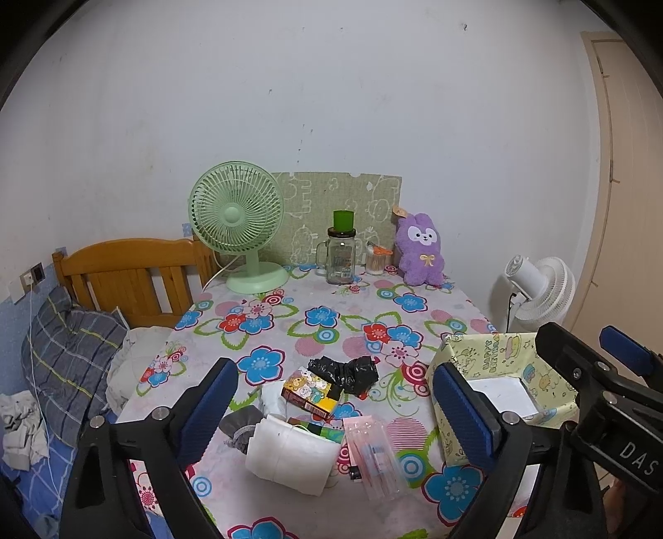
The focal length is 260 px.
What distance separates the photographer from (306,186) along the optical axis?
688 millimetres

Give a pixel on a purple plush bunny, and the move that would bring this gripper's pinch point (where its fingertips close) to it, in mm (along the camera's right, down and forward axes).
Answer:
(421,249), offset (237, -145, 532)

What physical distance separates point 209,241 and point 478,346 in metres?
0.564

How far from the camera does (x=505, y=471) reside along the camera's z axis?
0.043 meters

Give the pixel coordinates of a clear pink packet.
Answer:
[373, 456]

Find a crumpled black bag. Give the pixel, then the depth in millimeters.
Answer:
(344, 373), 357 millimeters

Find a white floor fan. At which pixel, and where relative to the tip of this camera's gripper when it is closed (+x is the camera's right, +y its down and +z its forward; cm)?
[539,290], offset (69.8, -3.1, 53.1)

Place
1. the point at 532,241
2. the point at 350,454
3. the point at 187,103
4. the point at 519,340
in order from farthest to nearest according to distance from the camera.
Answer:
the point at 532,241 → the point at 187,103 → the point at 519,340 → the point at 350,454

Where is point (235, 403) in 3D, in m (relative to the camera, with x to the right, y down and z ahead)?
(-0.143, 0.165, 0.325)

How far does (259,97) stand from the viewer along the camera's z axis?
1.799 ft

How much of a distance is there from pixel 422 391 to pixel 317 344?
20.3 cm

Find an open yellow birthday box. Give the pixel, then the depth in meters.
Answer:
(477, 353), 0.322 meters

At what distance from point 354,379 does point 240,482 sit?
21.0cm

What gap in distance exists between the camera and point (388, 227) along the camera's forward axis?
75.6 cm

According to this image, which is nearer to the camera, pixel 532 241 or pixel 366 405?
pixel 366 405

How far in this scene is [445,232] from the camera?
0.768 metres

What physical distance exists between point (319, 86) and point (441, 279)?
0.652m

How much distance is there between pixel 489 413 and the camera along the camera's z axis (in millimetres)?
69

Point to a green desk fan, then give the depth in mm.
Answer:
(236,224), 496 mm

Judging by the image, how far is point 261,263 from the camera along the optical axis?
73.4 cm

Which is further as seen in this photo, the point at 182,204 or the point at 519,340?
the point at 182,204

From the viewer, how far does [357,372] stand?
0.341 m

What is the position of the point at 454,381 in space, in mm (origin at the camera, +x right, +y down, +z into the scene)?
(50, 38, 92)
